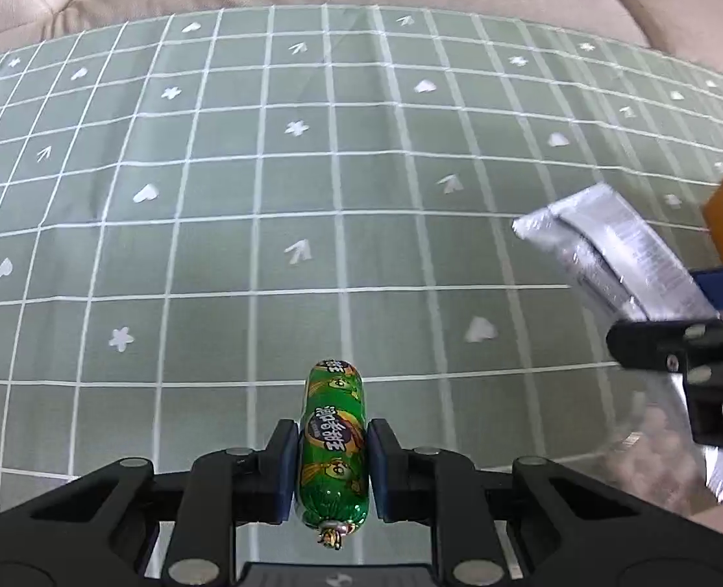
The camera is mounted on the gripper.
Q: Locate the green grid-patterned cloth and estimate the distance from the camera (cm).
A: (206, 208), 27.4 cm
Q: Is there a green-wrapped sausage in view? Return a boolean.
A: True
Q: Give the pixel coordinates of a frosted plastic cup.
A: Not found
